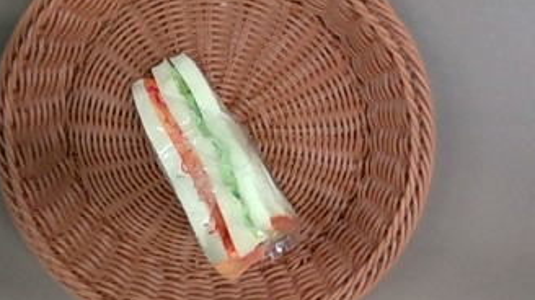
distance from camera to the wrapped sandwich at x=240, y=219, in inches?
14.2 in
